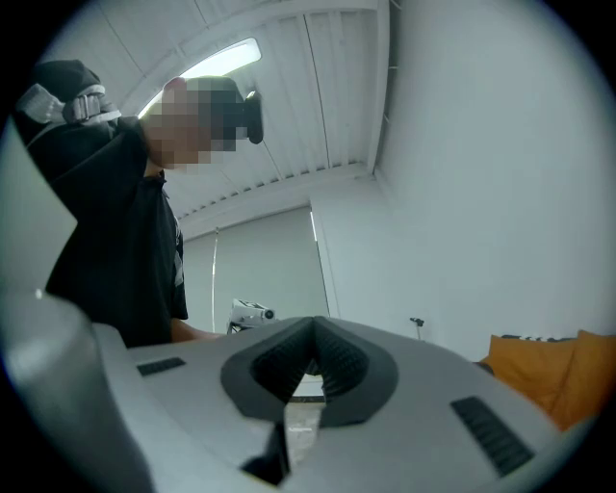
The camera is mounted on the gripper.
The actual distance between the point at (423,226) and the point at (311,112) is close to 1.58 m.
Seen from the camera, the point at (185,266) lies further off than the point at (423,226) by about 0.97 m.
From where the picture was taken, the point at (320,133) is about 1.42 m away.
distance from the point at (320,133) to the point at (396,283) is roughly 1.84 m
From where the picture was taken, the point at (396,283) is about 1.35 m away.
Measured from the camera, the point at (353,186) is 1.86 m away.
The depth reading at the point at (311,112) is 1.18 m.
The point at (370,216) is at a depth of 1.66 m.
